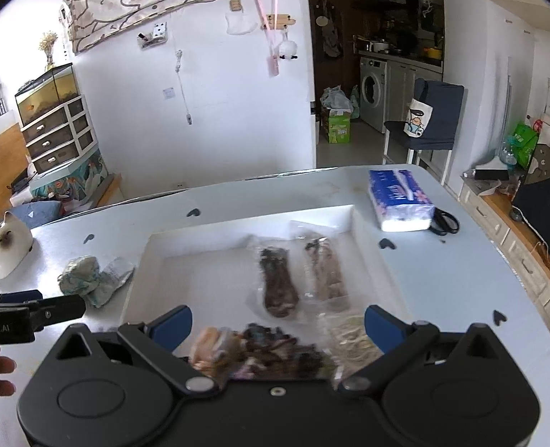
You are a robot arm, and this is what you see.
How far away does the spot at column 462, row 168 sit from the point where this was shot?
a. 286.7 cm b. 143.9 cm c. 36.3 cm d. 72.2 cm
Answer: b
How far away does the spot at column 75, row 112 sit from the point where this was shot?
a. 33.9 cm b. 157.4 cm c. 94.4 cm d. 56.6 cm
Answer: c
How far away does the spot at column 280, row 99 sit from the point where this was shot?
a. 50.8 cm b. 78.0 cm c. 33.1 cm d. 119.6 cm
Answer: d
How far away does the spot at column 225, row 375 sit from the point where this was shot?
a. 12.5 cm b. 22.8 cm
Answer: b
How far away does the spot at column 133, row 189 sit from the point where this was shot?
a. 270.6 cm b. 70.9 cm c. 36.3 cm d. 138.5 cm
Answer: d
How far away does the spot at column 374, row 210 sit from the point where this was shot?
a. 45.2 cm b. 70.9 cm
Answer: a
